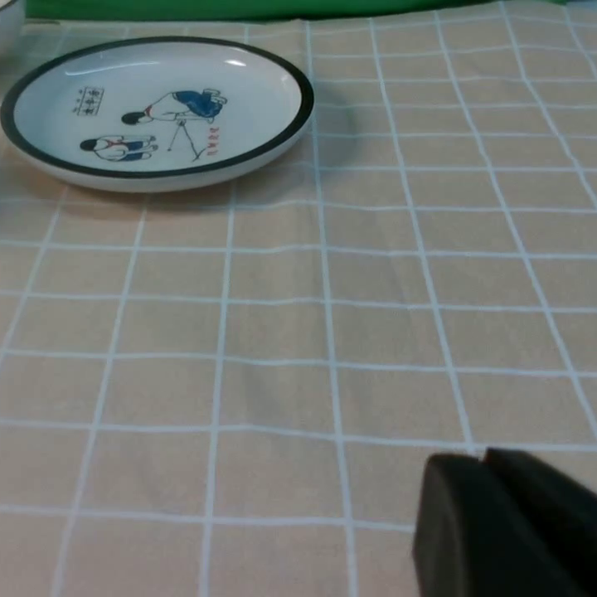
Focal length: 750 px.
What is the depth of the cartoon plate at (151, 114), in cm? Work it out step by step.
Physical size ≈ 18.4 cm
Opposite edges: (2, 122), (312, 106)
Apparent size = √((312 − 2)² + (122 − 106)²) = 310 px
Depth = focal length × physical size ÷ apparent size = 750 × 18.4 ÷ 310 = 44.5 cm
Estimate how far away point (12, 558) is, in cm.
25.8
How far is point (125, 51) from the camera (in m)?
0.526
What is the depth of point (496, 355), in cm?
32.3
